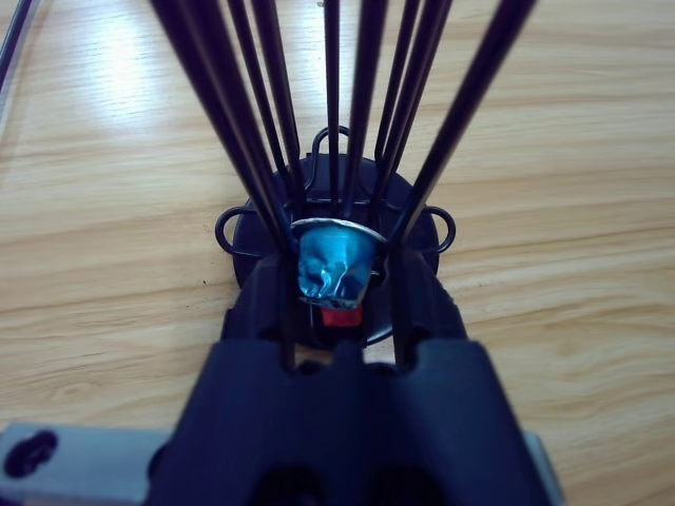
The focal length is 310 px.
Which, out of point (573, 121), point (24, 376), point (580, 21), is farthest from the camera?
point (580, 21)

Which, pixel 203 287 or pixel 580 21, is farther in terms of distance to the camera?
pixel 580 21

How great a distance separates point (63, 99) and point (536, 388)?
0.32 m

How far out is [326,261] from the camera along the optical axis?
9.6 cm

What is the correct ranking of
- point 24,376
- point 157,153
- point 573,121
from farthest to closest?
point 573,121 > point 157,153 > point 24,376

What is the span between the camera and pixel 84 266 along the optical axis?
0.16 metres

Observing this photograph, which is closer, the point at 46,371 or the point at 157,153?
the point at 46,371

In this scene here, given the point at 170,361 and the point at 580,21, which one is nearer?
the point at 170,361

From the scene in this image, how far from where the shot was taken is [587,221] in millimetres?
191

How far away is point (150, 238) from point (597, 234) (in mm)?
260

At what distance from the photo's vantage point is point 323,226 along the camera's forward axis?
0.325ft

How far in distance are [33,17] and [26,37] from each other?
2.0 cm

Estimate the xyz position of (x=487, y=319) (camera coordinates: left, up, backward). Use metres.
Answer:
(-0.078, -0.029, -0.171)

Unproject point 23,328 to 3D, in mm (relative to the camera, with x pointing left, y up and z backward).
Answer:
(161, -30, -152)

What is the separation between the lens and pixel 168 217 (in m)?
0.17

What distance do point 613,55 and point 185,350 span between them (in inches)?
14.01

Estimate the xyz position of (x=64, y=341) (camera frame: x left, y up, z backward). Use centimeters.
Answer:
(13.9, -3.6, -15.2)

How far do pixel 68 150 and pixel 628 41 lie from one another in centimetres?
40.3

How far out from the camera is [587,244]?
0.19 meters

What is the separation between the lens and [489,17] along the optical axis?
0.746 ft

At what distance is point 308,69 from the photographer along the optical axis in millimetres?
205

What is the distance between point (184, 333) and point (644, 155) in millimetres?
309

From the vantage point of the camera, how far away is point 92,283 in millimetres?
160
